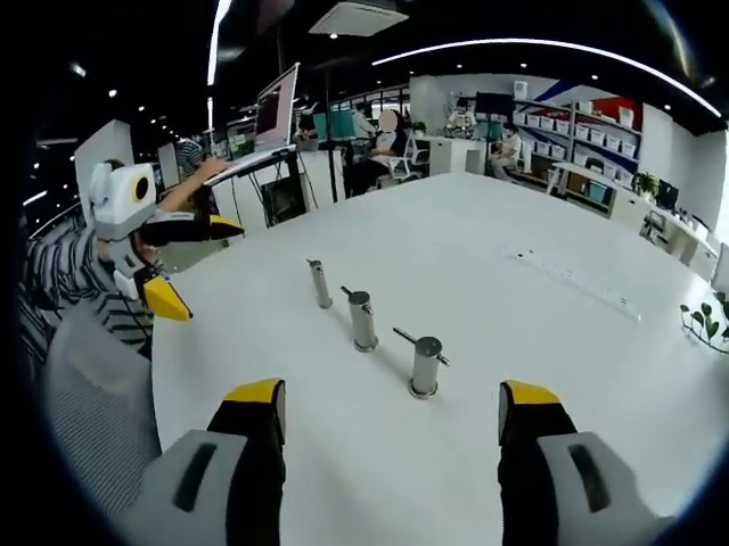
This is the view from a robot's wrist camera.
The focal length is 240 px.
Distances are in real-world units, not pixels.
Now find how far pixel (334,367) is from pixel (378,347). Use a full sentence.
A straight line from pixel (378,347) to pixel (334,367) would be 2.0 in long.

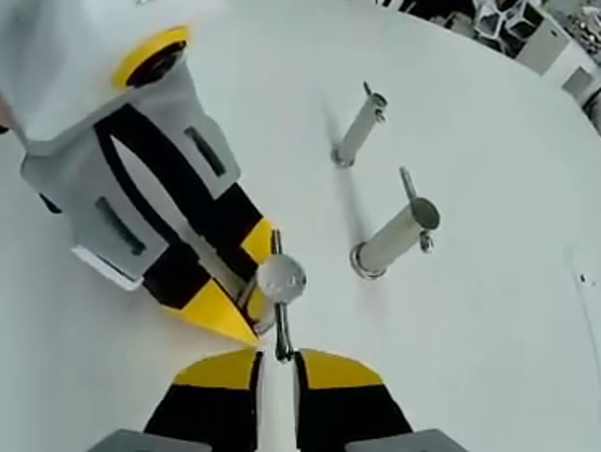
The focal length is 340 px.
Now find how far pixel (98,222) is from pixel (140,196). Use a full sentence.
A straight line from pixel (140,196) to pixel (98,222) would be 0.9 in long.

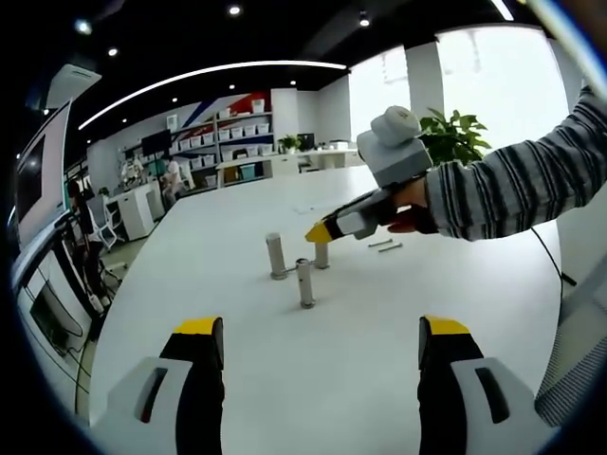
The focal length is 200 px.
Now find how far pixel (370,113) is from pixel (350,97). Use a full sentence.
A straight line from pixel (350,97) to pixel (370,113) would be 34.2 in long.

